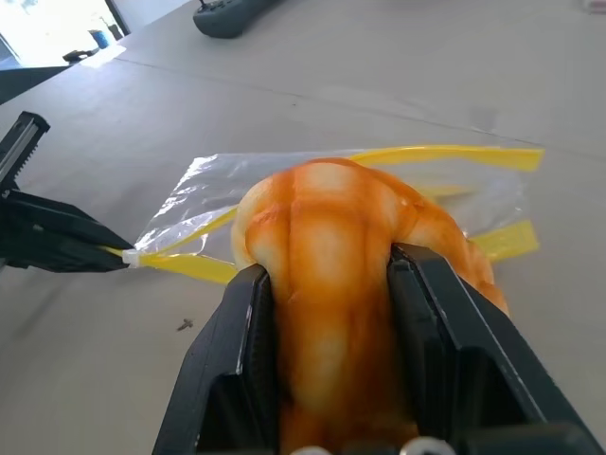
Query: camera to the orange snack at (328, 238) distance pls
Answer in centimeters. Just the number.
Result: 8
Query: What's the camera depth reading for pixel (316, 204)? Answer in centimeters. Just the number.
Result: 8
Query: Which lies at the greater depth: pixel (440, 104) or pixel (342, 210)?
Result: pixel (440, 104)
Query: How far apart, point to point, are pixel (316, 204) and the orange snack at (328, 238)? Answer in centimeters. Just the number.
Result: 1
